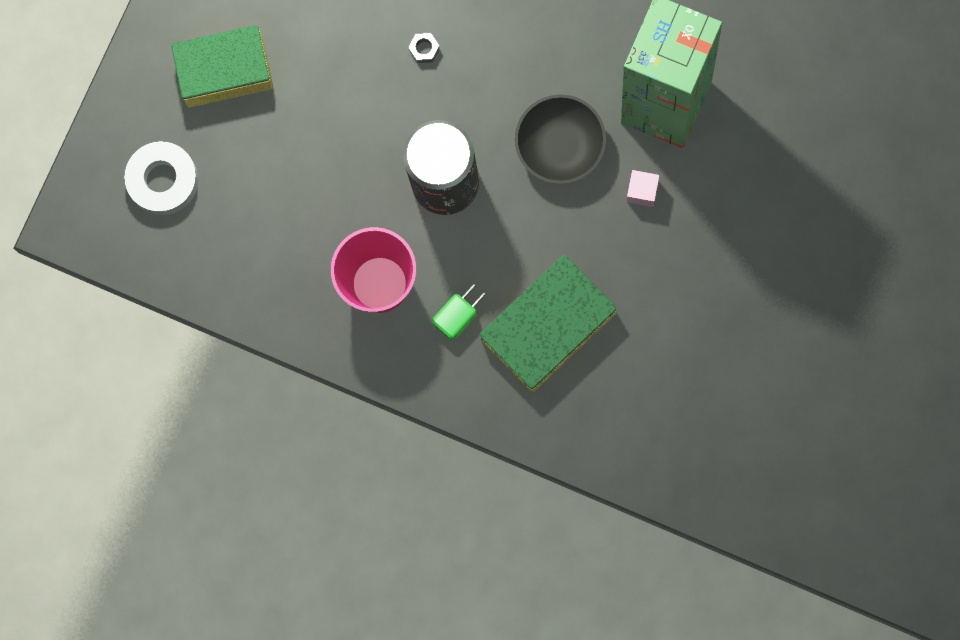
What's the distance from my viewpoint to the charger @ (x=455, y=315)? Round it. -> 8 ft
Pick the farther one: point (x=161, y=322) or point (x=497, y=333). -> point (x=161, y=322)
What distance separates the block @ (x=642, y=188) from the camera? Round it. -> 8 ft
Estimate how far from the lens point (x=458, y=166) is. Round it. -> 8 ft
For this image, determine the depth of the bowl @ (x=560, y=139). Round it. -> 8 ft
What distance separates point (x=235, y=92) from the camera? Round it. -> 8 ft
